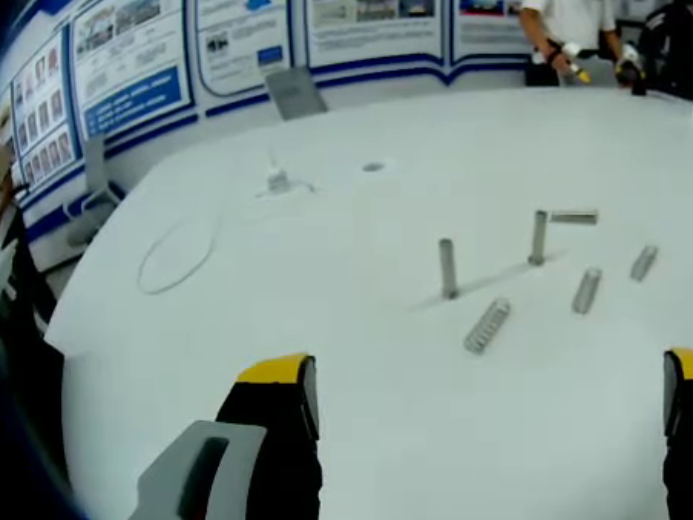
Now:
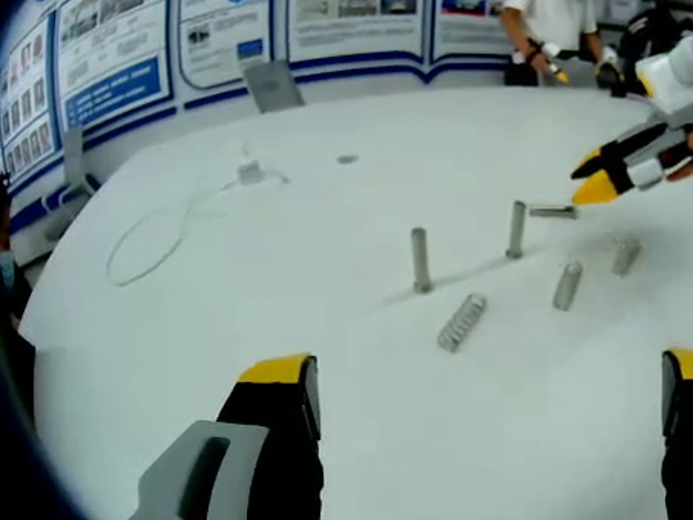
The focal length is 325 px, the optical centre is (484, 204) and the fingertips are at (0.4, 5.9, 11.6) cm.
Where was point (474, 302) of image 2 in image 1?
[498, 308]
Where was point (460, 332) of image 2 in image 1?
[485, 336]
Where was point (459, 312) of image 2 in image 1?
[484, 317]
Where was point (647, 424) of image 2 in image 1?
[653, 424]
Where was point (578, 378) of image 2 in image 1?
[595, 378]
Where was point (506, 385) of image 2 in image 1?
[527, 386]
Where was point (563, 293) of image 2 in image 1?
[583, 297]
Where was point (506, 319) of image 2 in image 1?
[529, 324]
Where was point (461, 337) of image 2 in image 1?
[486, 341]
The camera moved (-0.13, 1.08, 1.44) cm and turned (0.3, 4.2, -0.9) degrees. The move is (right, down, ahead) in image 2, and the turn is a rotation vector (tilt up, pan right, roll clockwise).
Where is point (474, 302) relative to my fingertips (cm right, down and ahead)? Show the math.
Match in image 1: (498, 308)
Lens distortion: small
Without the rotation = (498, 308) rotated by (-0.3, -4.2, 0.9) degrees = (473, 310)
Shift in y = 310 - 302 = 8 px, too small to triangulate
Depth ≈ 25.0 cm
Right of the camera ≈ -0.8 cm
Down from the camera ≈ 7.9 cm
From the fingertips = (right, down, depth) - fingertips = (-0.8, 7.9, 25.0) - (0.4, 5.9, 11.6) = (-1.2, 2.0, 13.4) cm
Between the fingers? no
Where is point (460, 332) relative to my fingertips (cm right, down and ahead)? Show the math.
Match in image 1: (485, 336)
Lens distortion: small
Without the rotation = (485, 336) rotated by (-0.3, -4.2, 0.9) degrees = (459, 338)
Shift in y = 338 - 332 = 6 px, too small to triangulate
Depth ≈ 22.5 cm
Right of the camera ≈ -1.7 cm
Down from the camera ≈ 9.4 cm
From the fingertips = (right, down, depth) - fingertips = (-1.7, 9.4, 22.5) - (0.4, 5.9, 11.6) = (-2.1, 3.5, 10.9) cm
Between the fingers? no
